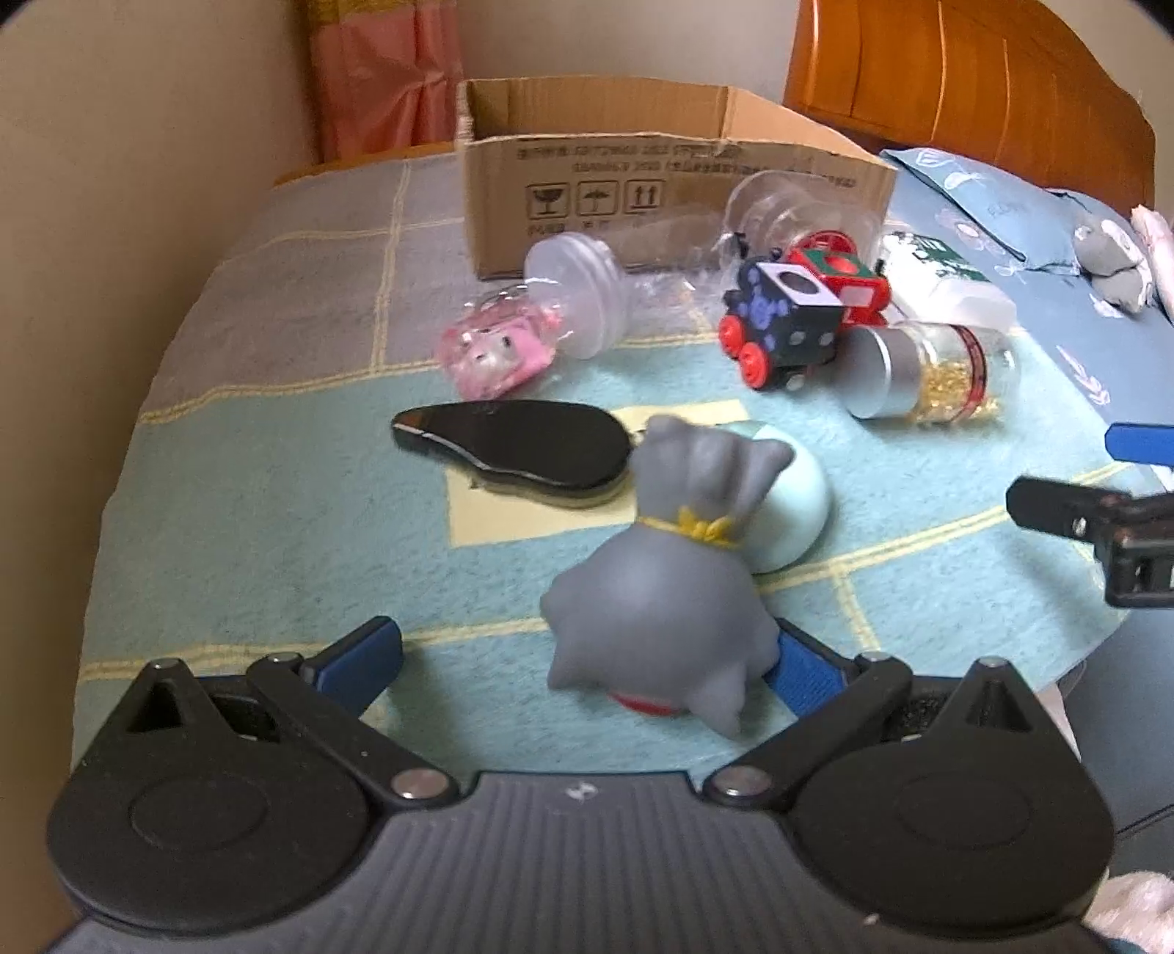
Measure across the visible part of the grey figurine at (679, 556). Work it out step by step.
Real span ≈ 6.5 cm
Edges: (639, 700), (715, 427)
Apparent span = √((715 - 639)² + (700 - 427)²) = 283 px
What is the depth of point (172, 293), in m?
0.316
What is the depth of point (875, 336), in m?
0.185
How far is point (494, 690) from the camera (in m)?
0.140
